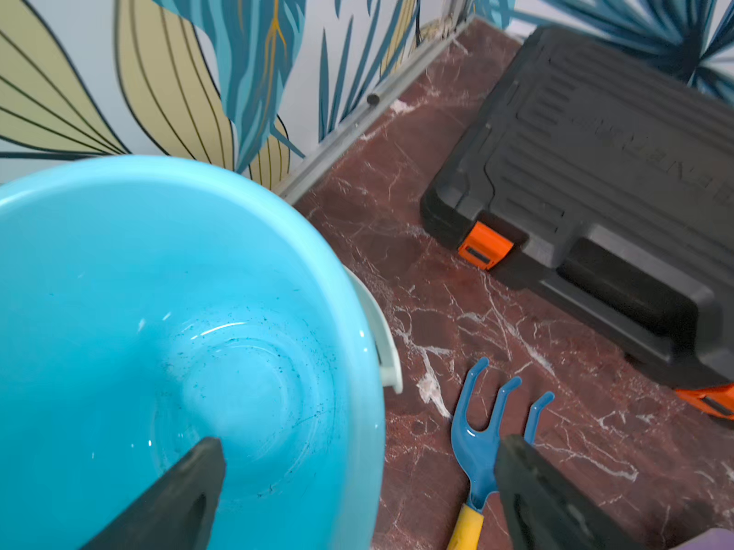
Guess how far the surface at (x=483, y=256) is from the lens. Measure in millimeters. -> approximately 298 mm
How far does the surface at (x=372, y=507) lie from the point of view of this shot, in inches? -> approximately 4.0 in
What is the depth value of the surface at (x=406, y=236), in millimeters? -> approximately 342 mm
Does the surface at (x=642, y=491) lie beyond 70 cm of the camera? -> no
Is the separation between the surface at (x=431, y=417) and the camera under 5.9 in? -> no
